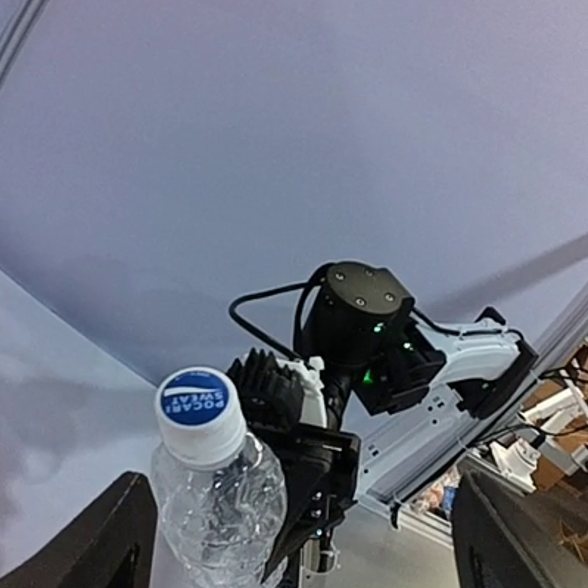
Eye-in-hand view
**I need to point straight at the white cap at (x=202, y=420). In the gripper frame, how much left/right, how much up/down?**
Left: 3.3cm and down: 3.2cm

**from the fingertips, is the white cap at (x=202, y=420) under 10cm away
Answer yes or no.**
Yes

